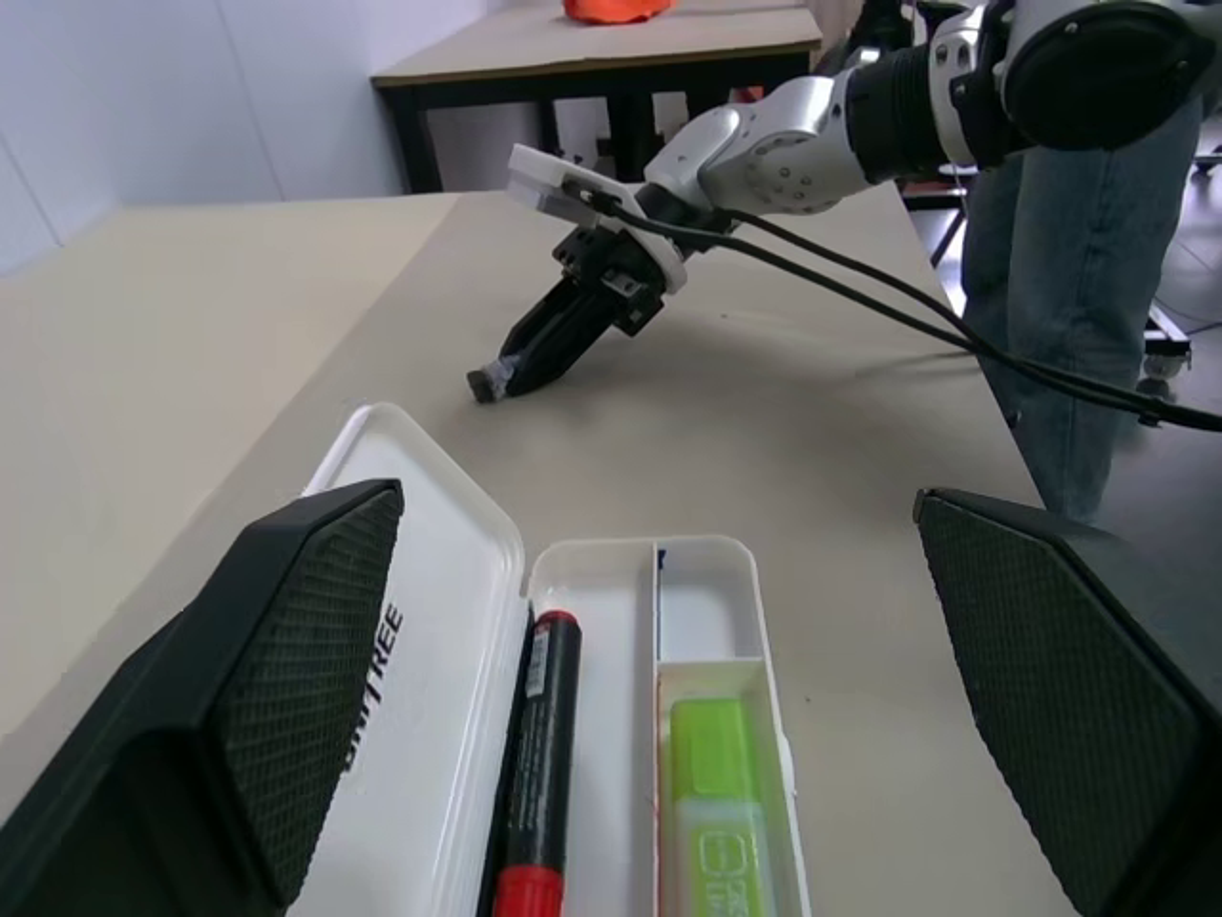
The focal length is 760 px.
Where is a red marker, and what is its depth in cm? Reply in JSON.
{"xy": [531, 877], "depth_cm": 19.7}
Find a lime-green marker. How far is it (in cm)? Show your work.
Location: (722, 877)
Edge pixels: (674, 812), (760, 806)
Apparent span = √((760 − 674)² + (812 − 806)²) = 86 px
Real span ≈ 2.4 cm
Depth = focal length × real span / apparent span = 760 × 2.4 / 86 = 21.2 cm
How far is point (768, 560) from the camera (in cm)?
30.2
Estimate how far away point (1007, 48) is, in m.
0.294
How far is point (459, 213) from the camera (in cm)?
69.8
